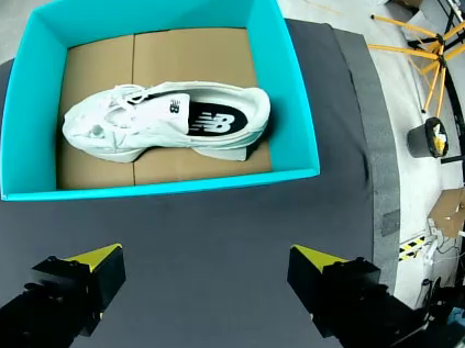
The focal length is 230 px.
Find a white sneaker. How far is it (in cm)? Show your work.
Location: (165, 124)
Edge pixels: (165, 83), (166, 147)
Size in the image = √((166 - 165)² + (147 - 83)²) = 64 px
True size ≈ 7.7 cm
Distance from the camera = focal length × true size / size in the image = 230 × 7.7 / 64 = 27.7 cm
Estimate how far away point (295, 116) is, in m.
0.248
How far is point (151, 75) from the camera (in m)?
0.359
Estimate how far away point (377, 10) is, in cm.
135.5
